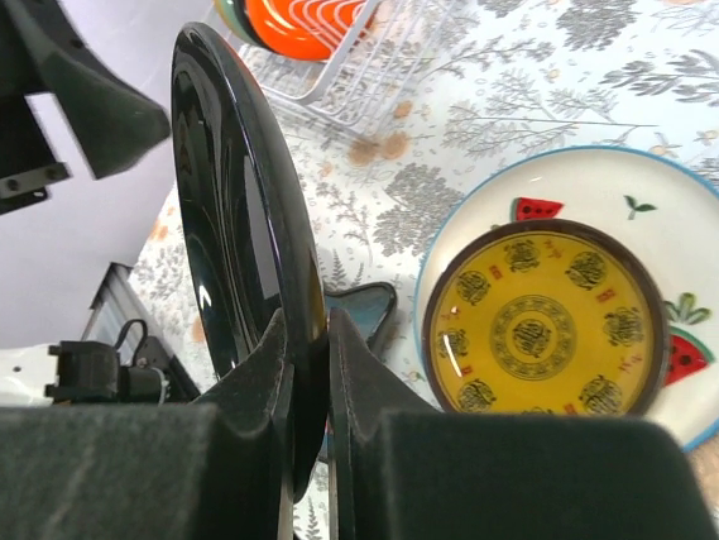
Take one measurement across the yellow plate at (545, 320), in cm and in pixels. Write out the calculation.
Real span ≈ 14.7 cm
Edge pixels: (427, 313), (665, 319)
Apparent span = √((665 − 427)² + (319 − 313)²) = 238 px
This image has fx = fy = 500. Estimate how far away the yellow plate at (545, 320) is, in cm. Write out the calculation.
Depth = focal length × real span / apparent span = 500 × 14.7 / 238 = 30.9 cm
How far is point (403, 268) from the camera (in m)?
0.434
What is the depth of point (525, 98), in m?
0.398
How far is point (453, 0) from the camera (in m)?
0.486
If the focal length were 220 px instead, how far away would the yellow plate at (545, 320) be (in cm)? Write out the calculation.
Depth = focal length × real span / apparent span = 220 × 14.7 / 238 = 13.6 cm
